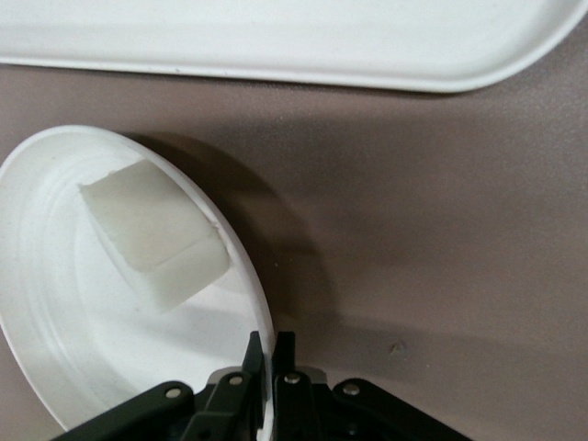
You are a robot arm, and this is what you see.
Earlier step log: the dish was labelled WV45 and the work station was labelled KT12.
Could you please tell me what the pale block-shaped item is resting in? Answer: The round white dish
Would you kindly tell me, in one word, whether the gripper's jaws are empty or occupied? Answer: Occupied
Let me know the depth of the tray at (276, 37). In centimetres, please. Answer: 13.5 cm from the camera.
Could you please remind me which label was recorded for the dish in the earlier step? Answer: WV45
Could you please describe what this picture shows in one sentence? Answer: A black gripper grasps the rim of a tilted white round dish holding a pale block-shaped item, with part of another white dish or tray at the top of a brownish-grey surface.
